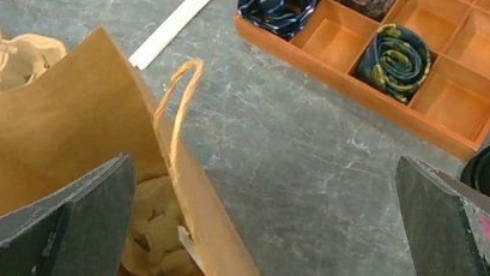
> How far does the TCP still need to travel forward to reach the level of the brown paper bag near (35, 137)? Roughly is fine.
Approximately 14 centimetres.
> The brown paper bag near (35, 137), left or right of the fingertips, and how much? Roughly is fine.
Left 18 centimetres.
